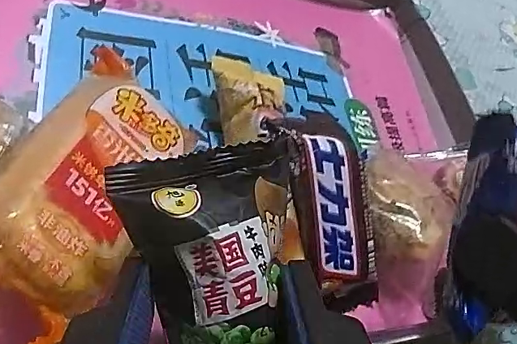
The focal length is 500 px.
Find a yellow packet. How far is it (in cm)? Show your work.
Position in the image: (244, 96)
Endpoints: (216, 101), (284, 90)
Size in the image = sqrt((284 - 216)**2 + (101 - 90)**2) = 69 px
True size ~ 3.1 cm
Distance from the camera = focal length * true size / size in the image = 500 * 3.1 / 69 = 22.5 cm
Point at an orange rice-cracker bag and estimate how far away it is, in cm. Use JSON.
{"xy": [62, 206], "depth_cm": 12.9}
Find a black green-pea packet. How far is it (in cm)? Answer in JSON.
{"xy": [224, 271], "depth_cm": 11.0}
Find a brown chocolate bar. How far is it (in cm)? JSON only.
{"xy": [333, 214], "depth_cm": 18.5}
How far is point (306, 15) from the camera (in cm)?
30.7
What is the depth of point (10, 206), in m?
0.12
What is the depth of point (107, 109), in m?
0.15
